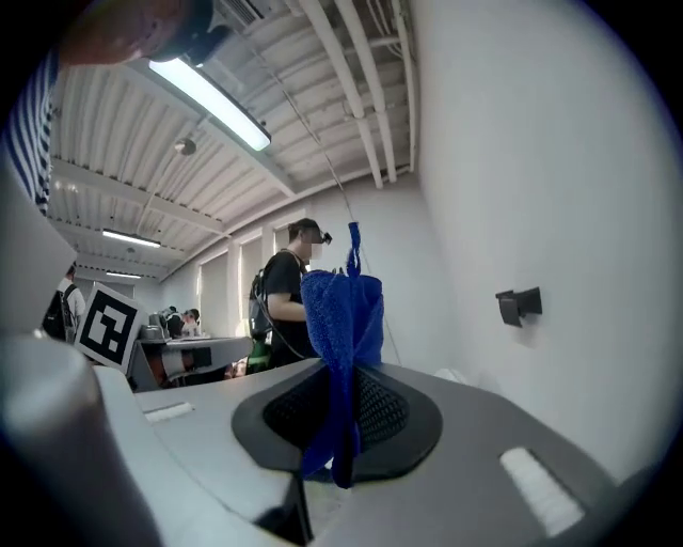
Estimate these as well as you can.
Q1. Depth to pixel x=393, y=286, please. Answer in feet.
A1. Looks like 5.7 feet.

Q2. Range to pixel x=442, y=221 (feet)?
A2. Roughly 4.4 feet.

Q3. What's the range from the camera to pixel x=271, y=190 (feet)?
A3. Roughly 7.1 feet.

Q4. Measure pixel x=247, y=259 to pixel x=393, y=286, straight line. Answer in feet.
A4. Approximately 8.7 feet.

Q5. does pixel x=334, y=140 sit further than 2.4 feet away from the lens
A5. Yes

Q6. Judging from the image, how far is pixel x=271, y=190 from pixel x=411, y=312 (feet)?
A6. I get 8.3 feet.

